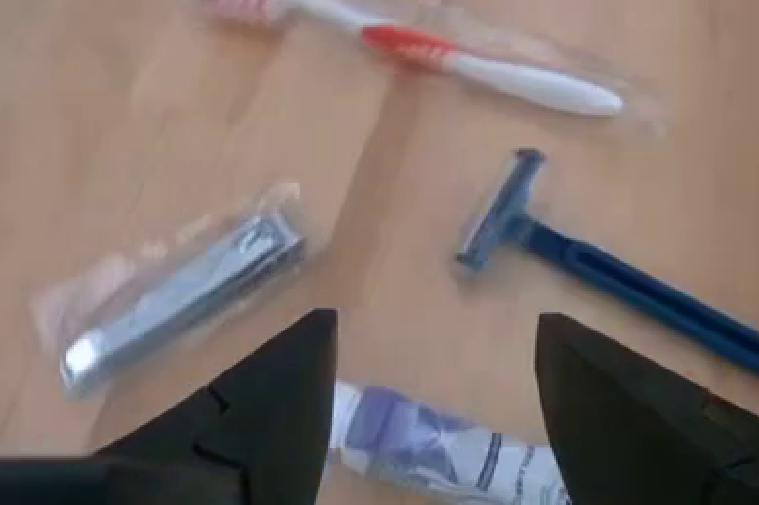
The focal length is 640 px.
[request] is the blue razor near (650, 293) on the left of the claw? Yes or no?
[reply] no
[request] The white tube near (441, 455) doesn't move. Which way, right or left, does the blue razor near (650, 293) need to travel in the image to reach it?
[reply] left
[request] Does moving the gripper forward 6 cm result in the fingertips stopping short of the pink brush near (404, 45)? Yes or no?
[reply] yes
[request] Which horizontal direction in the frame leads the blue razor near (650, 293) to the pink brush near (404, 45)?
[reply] left
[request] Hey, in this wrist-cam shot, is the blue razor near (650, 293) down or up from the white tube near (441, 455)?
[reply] up
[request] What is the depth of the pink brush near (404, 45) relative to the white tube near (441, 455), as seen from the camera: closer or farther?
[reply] farther
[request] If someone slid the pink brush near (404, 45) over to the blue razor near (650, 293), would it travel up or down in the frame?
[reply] down
